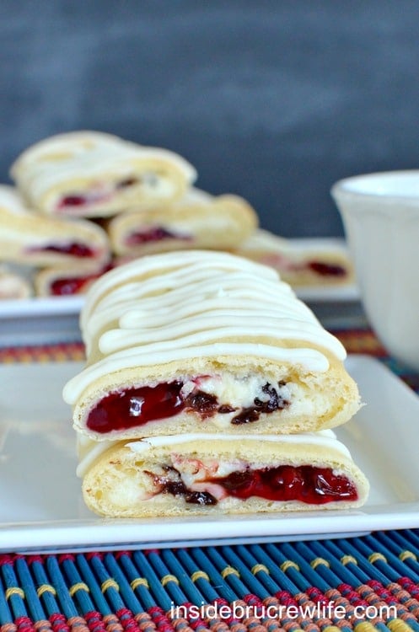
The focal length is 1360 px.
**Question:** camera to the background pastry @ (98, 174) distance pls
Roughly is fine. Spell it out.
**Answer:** Sixty-three centimetres.

